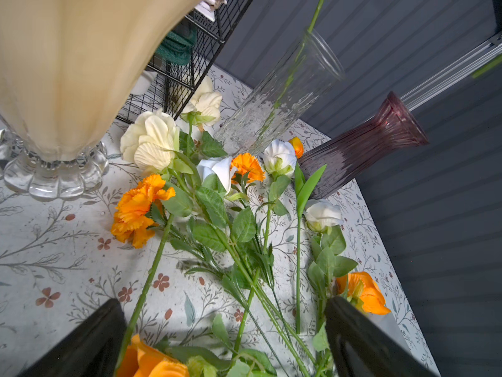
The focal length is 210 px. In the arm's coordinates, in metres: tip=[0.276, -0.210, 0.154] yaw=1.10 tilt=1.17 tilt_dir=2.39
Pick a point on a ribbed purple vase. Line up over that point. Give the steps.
Ribbed purple vase: pixel (391, 131)
Where the gripper would land: (135, 328)
Gap right in the image ≈ 0.285 m
Gap up in the image ≈ 0.247 m
Image right, in the arm's axes = (cos(yaw), sin(yaw)) = (cos(1.10), sin(1.10)) = (0.454, 0.891)
Image up, in the arm's axes = (-sin(yaw), cos(yaw)) = (-0.891, 0.454)
Move = gap right × image right + gap up × image up = 0.285 × (0.454, 0.891) + 0.247 × (-0.891, 0.454) = (-0.091, 0.366) m
Goal = tip + move = (0.276, -0.210) + (-0.091, 0.366) = (0.185, 0.156) m
Length of the move = √((-0.091)² + 0.366²) = 0.377 m
Lined up to begin with (within 0.02 m)? 0.377 ≥ 0.02, so no
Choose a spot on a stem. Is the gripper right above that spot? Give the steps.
Stem: pixel (171, 216)
Where the gripper would land: (135, 328)
Gap right in the image ≈ 0.009 m
Gap up in the image ≈ 0.098 m
Image right, in the arm's axes = (cos(yaw), sin(yaw)) = (cos(1.10), sin(1.10)) = (0.454, 0.891)
Image up, in the arm's axes = (-sin(yaw), cos(yaw)) = (-0.891, 0.454)
Move = gap right × image right + gap up × image up = 0.009 × (0.454, 0.891) + 0.098 × (-0.891, 0.454) = (-0.083, 0.053) m
Goal = tip + move = (0.276, -0.210) + (-0.083, 0.053) = (0.193, -0.157) m
Length of the move = √((-0.083)² + 0.053²) = 0.098 m
Lined up (within 0.02 m)? 0.098 ≥ 0.02, so no
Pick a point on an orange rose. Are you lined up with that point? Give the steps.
Orange rose: pixel (146, 362)
Where the gripper would land: (135, 328)
Gap right in the image ≈ -0.004 m
Gap up in the image ≈ -0.020 m
Image right, in the arm's axes = (cos(yaw), sin(yaw)) = (cos(1.10), sin(1.10)) = (0.454, 0.891)
Image up, in the arm's axes = (-sin(yaw), cos(yaw)) = (-0.891, 0.454)
Move = gap right × image right + gap up × image up = -0.004 × (0.454, 0.891) + (-0.020) × (-0.891, 0.454) = (0.016, -0.013) m
Goal = tip + move = (0.276, -0.210) + (0.016, -0.013) = (0.292, -0.223) m
Length of the move = √(0.016² + (-0.013)²) = 0.021 m
Lined up (within 0.02 m)? 0.021 ≥ 0.02, so no
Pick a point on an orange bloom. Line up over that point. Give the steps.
Orange bloom: pixel (132, 223)
Where the gripper would land: (135, 328)
Gap right in the image ≈ -0.031 m
Gap up in the image ≈ 0.073 m
Image right, in the arm's axes = (cos(yaw), sin(yaw)) = (cos(1.10), sin(1.10)) = (0.454, 0.891)
Image up, in the arm's axes = (-sin(yaw), cos(yaw)) = (-0.891, 0.454)
Move = gap right × image right + gap up × image up = -0.031 × (0.454, 0.891) + 0.073 × (-0.891, 0.454) = (-0.079, 0.006) m
Goal = tip + move = (0.276, -0.210) + (-0.079, 0.006) = (0.197, -0.204) m
Length of the move = √((-0.079)² + 0.006²) = 0.079 m
Lined up to begin with (within 0.02 m)? 0.079 ≥ 0.02, so no
